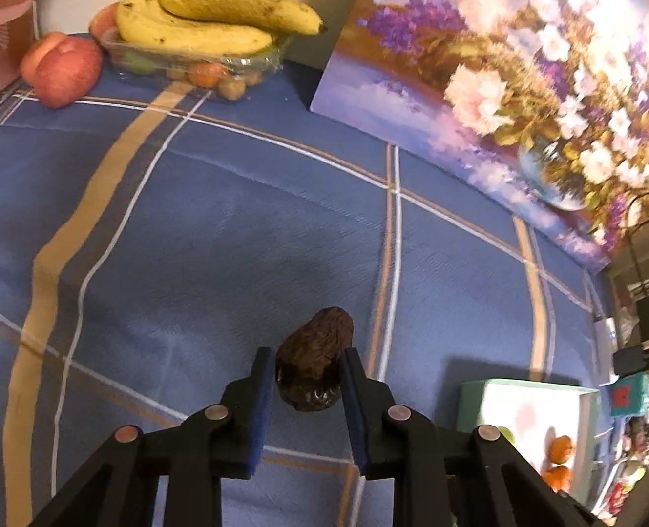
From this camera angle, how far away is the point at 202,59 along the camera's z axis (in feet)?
0.678

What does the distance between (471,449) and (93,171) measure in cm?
27.2

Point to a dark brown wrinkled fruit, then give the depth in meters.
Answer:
(314, 364), 0.116 meters

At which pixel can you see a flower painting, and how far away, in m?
(518, 79), 0.211 m

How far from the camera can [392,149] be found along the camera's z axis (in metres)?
0.295

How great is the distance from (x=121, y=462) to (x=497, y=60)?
361mm

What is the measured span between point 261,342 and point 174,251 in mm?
81

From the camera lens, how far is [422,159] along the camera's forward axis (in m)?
0.307

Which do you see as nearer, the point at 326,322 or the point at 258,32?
the point at 326,322

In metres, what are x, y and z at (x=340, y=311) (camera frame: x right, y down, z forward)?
(0.008, 0.023, 0.142)

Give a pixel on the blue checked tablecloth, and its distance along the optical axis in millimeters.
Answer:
(200, 236), 185 millimeters

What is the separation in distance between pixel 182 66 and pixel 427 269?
0.293 metres

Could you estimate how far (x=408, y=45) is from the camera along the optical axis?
0.212 meters

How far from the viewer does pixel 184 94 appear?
23.3cm

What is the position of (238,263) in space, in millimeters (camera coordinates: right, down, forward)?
(-55, 0, 187)

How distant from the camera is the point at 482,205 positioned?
0.317 m

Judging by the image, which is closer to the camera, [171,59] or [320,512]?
[320,512]

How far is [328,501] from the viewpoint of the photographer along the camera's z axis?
0.483ft

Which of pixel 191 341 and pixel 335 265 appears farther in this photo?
pixel 335 265

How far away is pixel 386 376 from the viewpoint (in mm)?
195

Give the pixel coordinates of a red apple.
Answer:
(61, 70)
